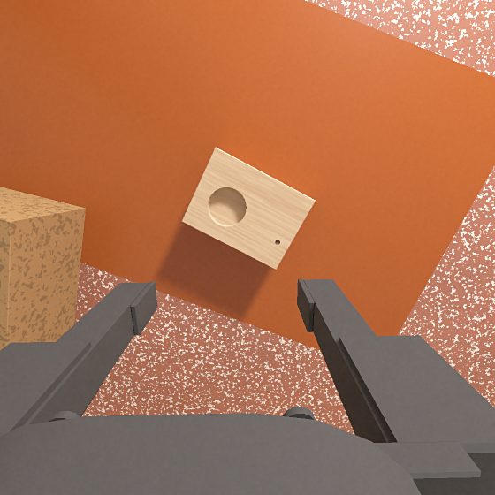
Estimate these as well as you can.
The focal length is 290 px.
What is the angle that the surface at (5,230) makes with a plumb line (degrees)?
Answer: 89
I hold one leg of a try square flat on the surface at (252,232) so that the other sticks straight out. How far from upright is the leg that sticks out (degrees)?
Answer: 0
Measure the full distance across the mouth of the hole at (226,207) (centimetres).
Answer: 3
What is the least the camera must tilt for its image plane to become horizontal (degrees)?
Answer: 14
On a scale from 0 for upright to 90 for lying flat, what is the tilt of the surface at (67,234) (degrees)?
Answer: 0
